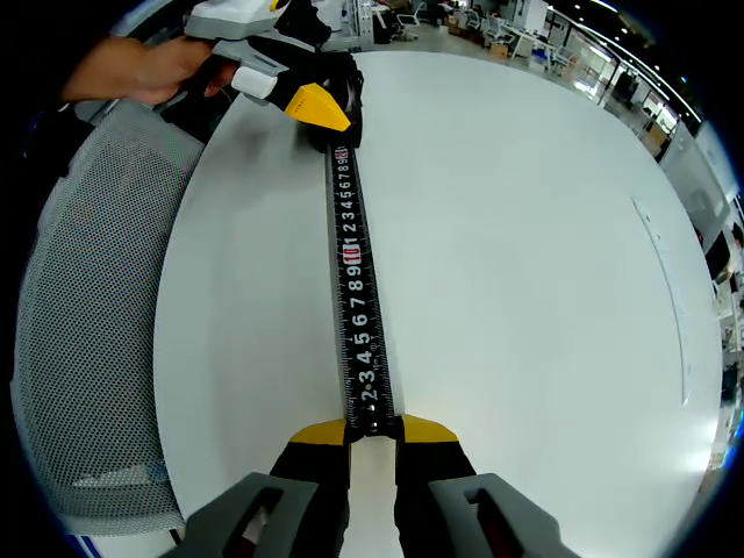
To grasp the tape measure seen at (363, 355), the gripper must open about 1 inch.
